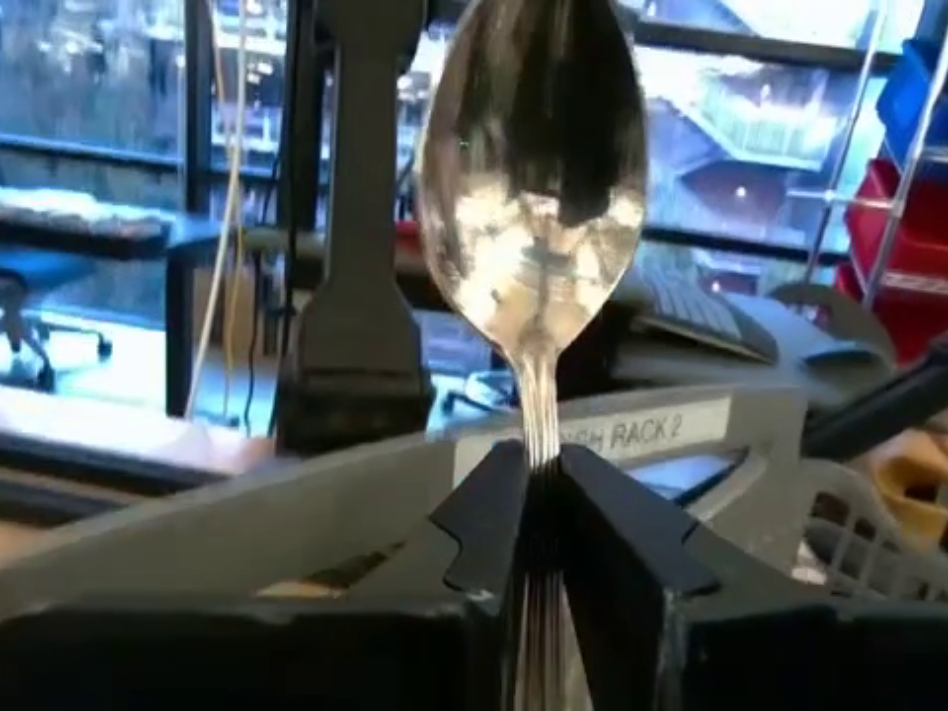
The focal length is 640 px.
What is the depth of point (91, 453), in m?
0.469
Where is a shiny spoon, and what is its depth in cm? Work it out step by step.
Position in the image: (538, 166)
Edge pixels: (423, 257), (632, 257)
Size in pixels = 632 - 423 = 209 px
Actual size ≈ 3.9 cm
Depth = focal length · actual size / size in pixels = 640 · 3.9 / 209 = 11.9 cm
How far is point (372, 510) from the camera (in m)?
0.118
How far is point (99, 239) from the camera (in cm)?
157.3
